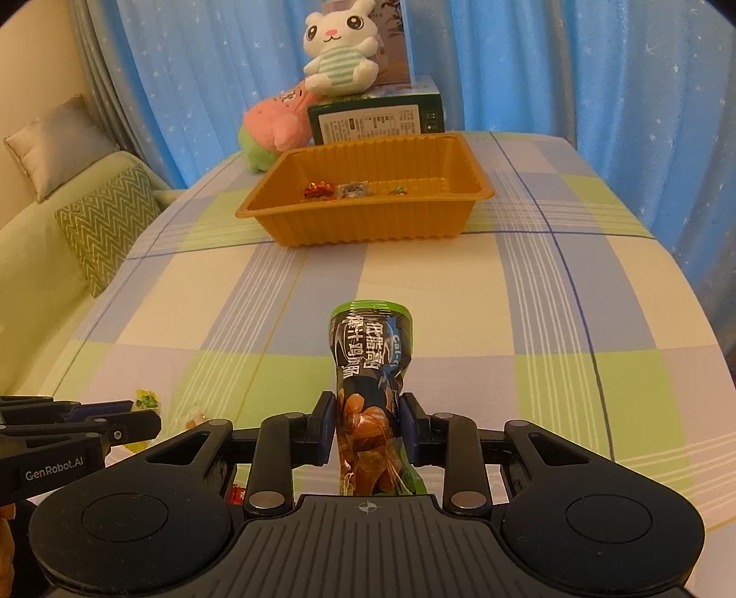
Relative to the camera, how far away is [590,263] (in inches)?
12.54

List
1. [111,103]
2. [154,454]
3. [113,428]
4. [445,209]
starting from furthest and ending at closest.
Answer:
[111,103] > [445,209] > [113,428] > [154,454]

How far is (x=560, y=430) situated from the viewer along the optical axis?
212mm

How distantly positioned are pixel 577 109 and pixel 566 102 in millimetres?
63

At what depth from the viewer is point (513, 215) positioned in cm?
39.5

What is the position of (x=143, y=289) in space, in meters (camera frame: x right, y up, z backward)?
(-0.318, 0.042, -0.414)

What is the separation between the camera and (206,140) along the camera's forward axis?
42.91 inches

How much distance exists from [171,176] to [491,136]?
1.342 m

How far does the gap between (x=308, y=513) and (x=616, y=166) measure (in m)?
0.948

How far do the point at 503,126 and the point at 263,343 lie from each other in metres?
0.772

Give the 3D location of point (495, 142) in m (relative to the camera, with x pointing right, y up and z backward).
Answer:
(0.251, 0.342, -0.575)

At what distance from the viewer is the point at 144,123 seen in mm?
1060

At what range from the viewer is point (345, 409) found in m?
0.132

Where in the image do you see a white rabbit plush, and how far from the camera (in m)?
[340,50], 0.409 m

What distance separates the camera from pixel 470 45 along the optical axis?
1.842 feet

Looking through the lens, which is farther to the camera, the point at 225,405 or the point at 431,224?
the point at 431,224

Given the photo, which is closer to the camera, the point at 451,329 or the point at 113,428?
the point at 113,428

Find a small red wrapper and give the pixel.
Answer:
(237,495)

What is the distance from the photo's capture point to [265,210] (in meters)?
0.341
